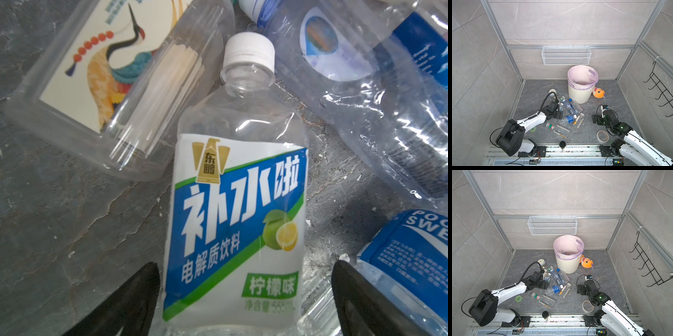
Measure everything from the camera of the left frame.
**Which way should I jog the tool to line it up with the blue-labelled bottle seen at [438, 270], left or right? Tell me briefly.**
Looks like right.

